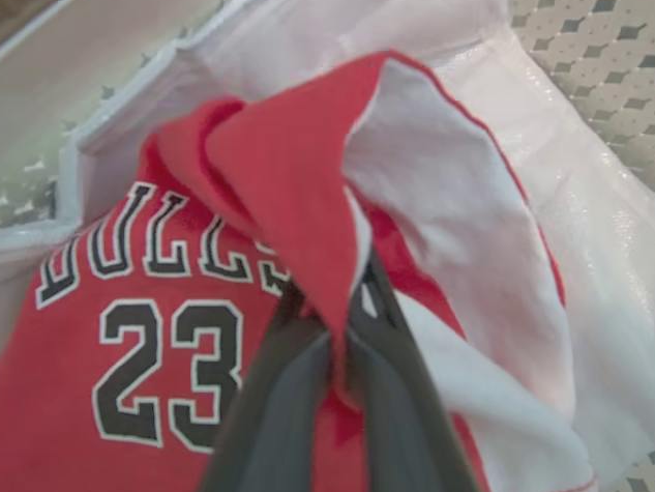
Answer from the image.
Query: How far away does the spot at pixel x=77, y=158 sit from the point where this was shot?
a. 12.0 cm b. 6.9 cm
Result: a
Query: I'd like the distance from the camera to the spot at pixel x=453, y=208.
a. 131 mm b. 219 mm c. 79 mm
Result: a
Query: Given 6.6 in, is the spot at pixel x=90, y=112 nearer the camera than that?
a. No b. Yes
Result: b
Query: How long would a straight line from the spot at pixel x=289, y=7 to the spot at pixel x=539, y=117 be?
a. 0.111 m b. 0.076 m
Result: a
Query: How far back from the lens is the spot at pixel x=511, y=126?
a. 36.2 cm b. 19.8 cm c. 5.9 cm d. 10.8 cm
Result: b
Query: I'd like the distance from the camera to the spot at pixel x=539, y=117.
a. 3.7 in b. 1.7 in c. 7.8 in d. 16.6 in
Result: c
